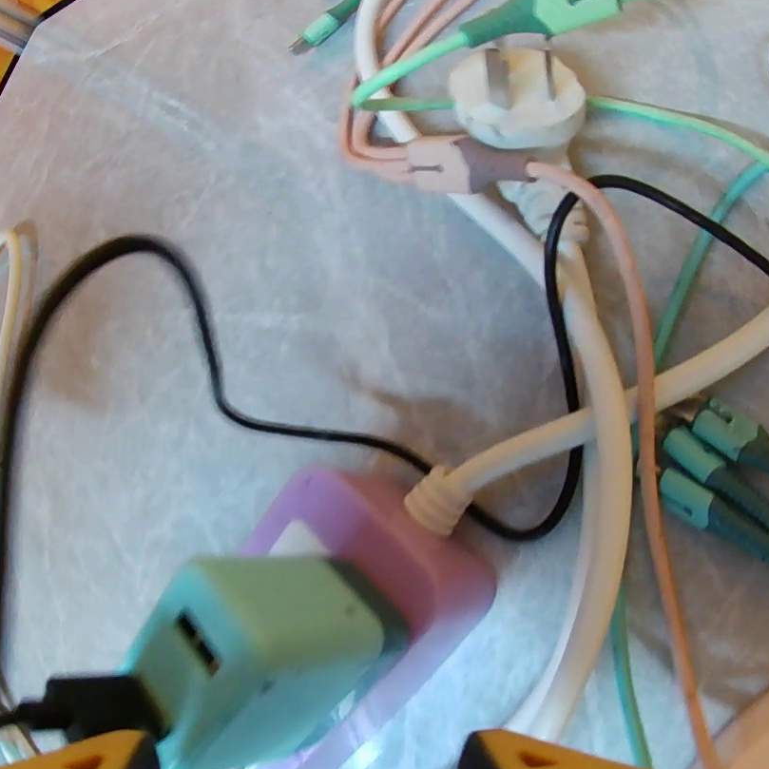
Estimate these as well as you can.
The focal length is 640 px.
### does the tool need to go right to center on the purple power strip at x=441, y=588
Yes.

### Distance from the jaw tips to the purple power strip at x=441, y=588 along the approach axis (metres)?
0.037

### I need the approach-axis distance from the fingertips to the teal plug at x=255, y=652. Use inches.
0.4

